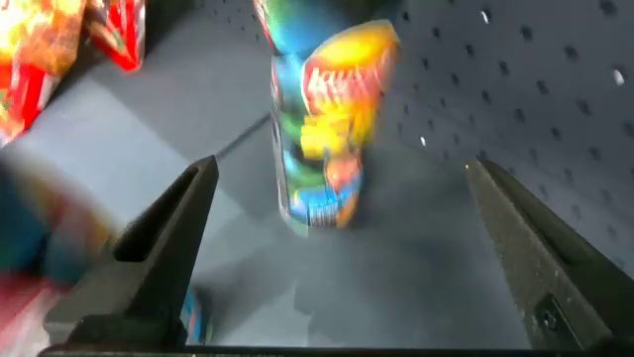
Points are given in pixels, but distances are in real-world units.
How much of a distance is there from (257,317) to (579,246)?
7.92 inches

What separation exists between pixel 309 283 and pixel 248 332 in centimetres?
5.4

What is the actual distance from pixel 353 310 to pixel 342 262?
0.036 metres

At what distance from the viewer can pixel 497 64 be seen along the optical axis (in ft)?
0.701

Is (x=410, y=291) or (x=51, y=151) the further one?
(x=51, y=151)

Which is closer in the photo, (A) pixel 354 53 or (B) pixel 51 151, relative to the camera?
(A) pixel 354 53

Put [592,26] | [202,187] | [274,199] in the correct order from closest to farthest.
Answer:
[202,187]
[592,26]
[274,199]

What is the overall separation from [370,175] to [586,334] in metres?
0.232

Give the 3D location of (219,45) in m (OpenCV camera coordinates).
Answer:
(-0.117, -0.164, 0.395)

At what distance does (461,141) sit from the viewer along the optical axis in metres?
0.272

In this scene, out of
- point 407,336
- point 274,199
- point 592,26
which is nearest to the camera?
point 592,26

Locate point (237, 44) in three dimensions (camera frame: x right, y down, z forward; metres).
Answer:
(-0.095, -0.166, 0.398)

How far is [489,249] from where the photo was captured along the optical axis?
0.261m

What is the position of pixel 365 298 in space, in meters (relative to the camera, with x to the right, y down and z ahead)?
(0.037, 0.089, 0.237)

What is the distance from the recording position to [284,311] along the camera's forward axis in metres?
0.231

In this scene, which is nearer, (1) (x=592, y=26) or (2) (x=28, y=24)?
(1) (x=592, y=26)

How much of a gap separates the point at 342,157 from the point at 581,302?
11.7 cm

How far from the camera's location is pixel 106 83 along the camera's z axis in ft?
1.159

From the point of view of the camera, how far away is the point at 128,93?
0.347m

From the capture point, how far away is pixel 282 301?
235 millimetres

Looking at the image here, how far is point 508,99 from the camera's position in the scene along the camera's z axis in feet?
0.732

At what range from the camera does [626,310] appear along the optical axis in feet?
0.208

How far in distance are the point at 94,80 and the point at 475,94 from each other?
1.260ft
